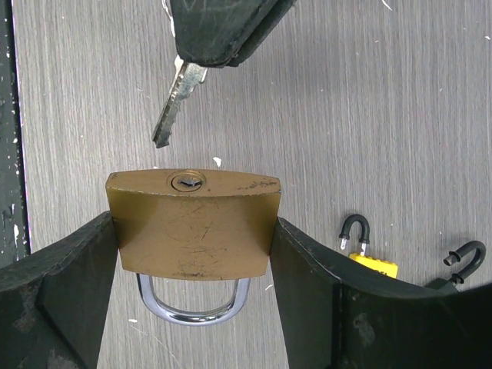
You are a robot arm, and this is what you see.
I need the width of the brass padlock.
6.4 cm
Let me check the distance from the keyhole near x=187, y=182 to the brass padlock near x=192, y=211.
1.1 cm
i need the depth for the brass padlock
12.6 cm
